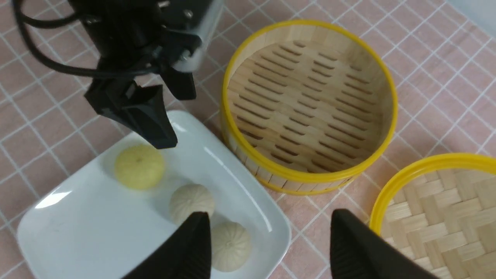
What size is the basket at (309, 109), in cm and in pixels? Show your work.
Physical size ≈ 22.2 cm
Edge pixels: (244, 41), (365, 167)
Size in pixels = √((365 - 244)² + (167 - 41)²) = 175 px
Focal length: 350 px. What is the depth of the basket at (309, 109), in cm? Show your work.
Distance = focal length × physical size / size in pixels = 350 × 22.2 / 175 = 44.4 cm
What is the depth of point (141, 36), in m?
0.271
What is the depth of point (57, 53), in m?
0.506
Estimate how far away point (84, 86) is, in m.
0.489
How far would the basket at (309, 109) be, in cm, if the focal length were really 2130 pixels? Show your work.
Distance = focal length × physical size / size in pixels = 2130 × 22.2 / 175 = 270.2 cm
